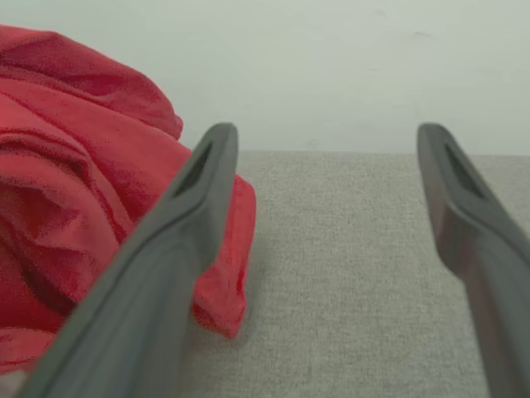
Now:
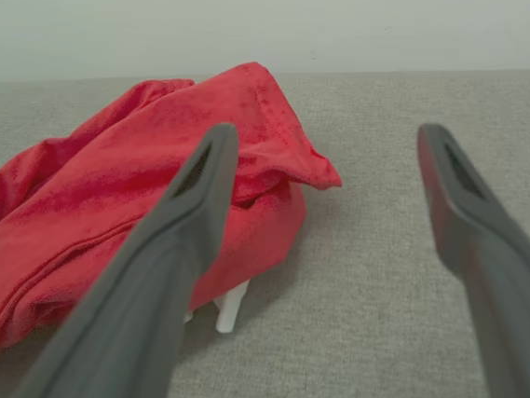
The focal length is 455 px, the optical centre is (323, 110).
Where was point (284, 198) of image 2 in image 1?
hidden
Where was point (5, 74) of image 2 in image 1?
out of view
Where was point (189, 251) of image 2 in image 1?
on the gripper
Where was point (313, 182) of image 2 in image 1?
hidden
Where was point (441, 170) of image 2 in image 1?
on the gripper
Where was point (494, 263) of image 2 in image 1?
on the gripper
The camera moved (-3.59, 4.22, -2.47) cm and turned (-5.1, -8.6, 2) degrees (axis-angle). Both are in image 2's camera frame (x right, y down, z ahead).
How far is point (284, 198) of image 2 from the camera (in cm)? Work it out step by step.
Same point in image 1: hidden, so can't triangulate
Depth: about 24.3 cm
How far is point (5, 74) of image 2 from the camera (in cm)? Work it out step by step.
Same point in image 1: out of view, so can't triangulate
Depth: about 78.7 cm
